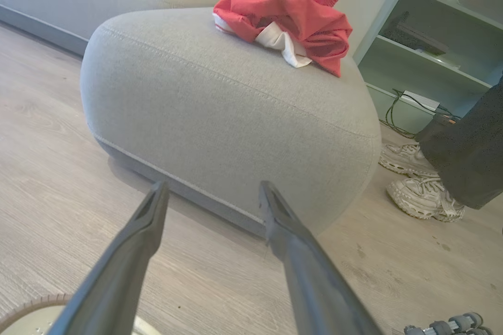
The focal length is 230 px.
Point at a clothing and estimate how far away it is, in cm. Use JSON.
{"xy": [296, 23], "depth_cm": 36.0}
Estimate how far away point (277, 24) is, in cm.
37.4
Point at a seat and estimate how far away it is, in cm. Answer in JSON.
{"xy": [213, 107], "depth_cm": 36.4}
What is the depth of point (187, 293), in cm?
42.6
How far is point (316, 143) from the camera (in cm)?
33.5
